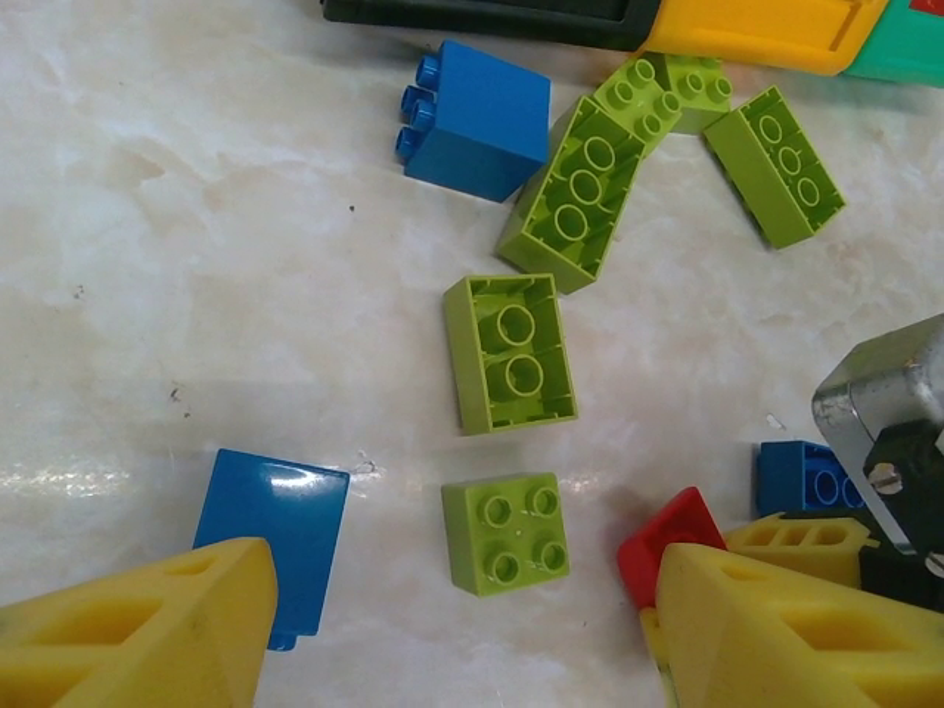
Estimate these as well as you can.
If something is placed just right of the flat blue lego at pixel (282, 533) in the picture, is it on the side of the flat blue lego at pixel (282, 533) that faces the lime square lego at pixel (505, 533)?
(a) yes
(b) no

a

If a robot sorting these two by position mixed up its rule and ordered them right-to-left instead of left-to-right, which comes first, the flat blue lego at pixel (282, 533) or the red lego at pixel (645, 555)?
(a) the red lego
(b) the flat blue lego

a

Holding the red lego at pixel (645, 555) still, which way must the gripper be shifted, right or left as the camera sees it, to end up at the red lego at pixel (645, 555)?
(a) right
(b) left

a

